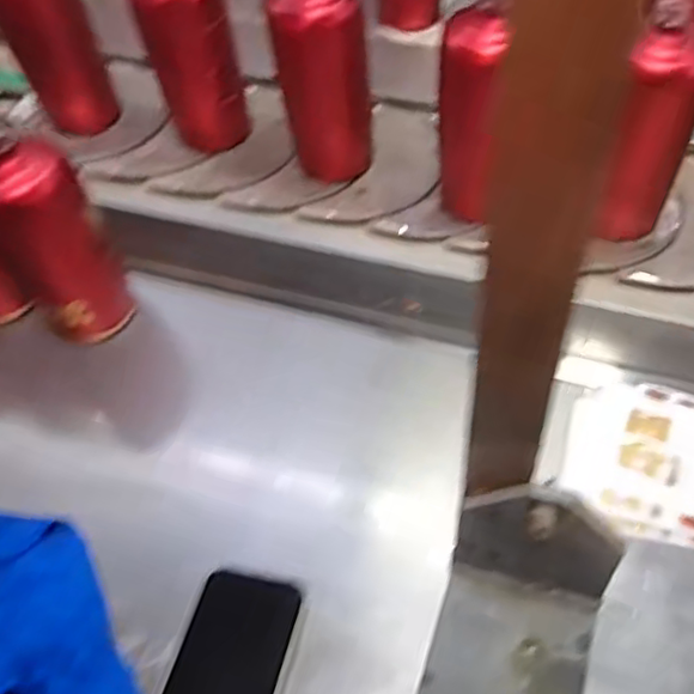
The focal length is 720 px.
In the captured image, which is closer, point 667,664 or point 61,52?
point 667,664

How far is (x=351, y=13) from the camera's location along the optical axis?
62.9 cm

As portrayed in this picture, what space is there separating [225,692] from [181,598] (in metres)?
0.073

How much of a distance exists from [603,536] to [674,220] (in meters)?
0.373

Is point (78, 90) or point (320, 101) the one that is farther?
point (78, 90)

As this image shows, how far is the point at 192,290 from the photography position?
2.450ft

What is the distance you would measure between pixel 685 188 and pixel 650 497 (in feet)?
1.033

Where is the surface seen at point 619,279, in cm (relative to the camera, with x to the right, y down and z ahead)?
(23.9, -5.8, 62.3)

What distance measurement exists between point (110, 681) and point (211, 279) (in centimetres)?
40.0

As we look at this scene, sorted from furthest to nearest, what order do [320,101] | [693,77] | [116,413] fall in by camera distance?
[116,413] > [320,101] > [693,77]

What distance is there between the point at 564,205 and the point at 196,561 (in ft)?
1.202

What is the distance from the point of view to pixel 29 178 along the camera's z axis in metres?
0.556

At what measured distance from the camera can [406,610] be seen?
1.546ft

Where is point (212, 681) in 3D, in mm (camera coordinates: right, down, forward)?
(-85, 212, 448)

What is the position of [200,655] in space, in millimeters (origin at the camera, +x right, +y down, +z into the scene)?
(-94, 200, 459)

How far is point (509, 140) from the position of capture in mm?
248

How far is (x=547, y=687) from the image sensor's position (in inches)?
16.83

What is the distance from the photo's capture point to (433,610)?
0.467 meters

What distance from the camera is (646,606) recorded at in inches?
18.21

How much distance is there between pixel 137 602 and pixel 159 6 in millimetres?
498

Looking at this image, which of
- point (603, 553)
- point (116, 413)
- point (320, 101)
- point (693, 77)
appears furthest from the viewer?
point (116, 413)

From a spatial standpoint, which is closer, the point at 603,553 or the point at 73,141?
the point at 603,553

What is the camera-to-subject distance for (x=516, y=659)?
439mm
